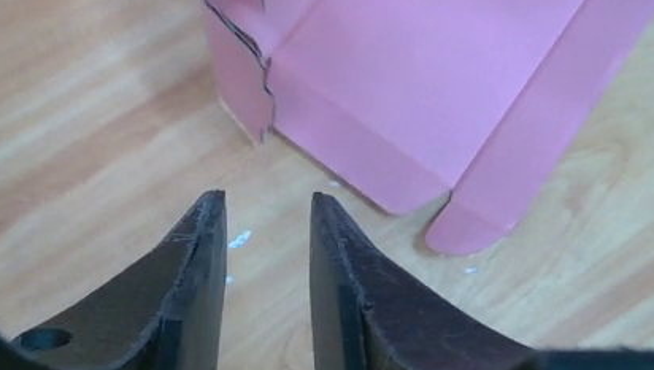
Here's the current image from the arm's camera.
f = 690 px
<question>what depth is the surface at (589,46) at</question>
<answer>I'd estimate 0.261 meters.</answer>
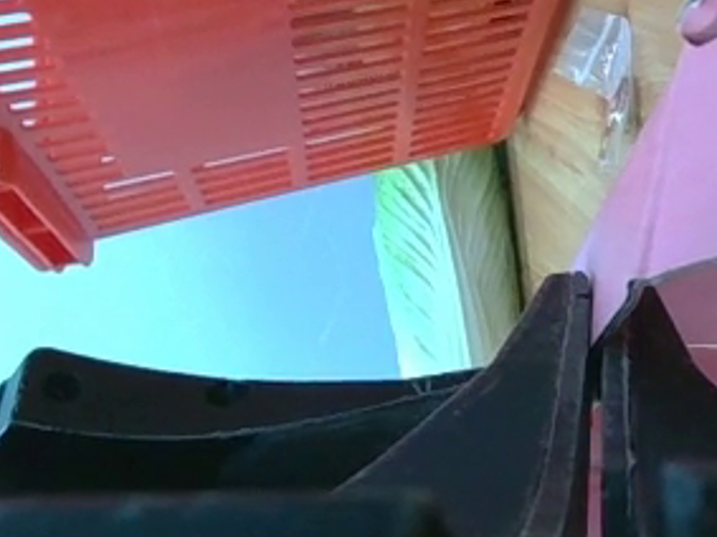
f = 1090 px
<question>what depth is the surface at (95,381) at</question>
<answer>I'd estimate 0.246 meters.</answer>
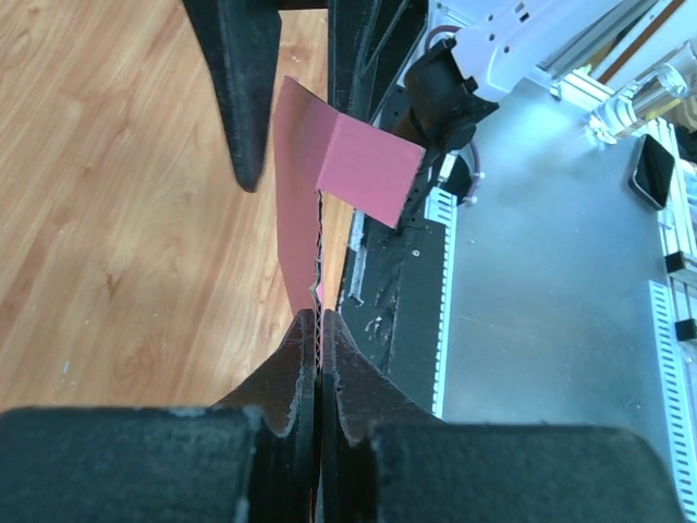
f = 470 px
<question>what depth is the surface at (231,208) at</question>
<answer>I'd estimate 0.462 meters.</answer>
